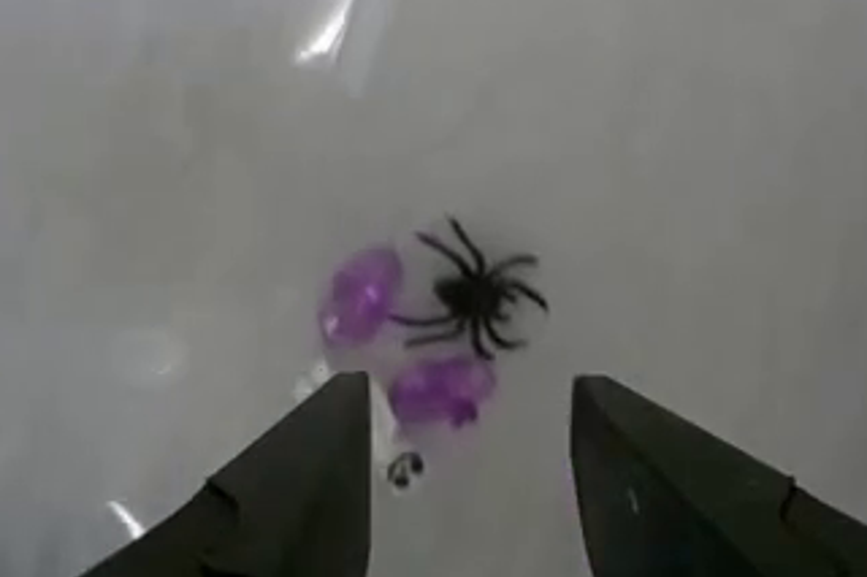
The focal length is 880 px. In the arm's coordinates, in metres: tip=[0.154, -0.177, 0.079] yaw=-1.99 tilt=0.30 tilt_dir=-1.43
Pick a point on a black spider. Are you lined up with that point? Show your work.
Black spider: pixel (475, 293)
Spot straight below the gripper: (345, 280)
Offset right in the image ≈ 0.029 m
Offset up in the image ≈ -0.004 m
Image right, in the arm's axes = (cos(yaw), sin(yaw)) = (cos(-1.99), sin(-1.99)) = (-0.407, -0.913)
Image up, in the arm's axes = (-sin(yaw), cos(yaw)) = (0.913, -0.407)
Move = offset right · image right + offset up · image up = 0.029 · (-0.407, -0.913) + (-0.004) · (0.913, -0.407) = (-0.015, -0.025) m
New position = tip + move = (0.154, -0.177) + (-0.015, -0.025) = (0.139, -0.202) m
Length of the move = √((-0.015)² + (-0.025)²) = 0.029 m
Lined up (within 0.02 m)? 0.029 ≥ 0.02, so no
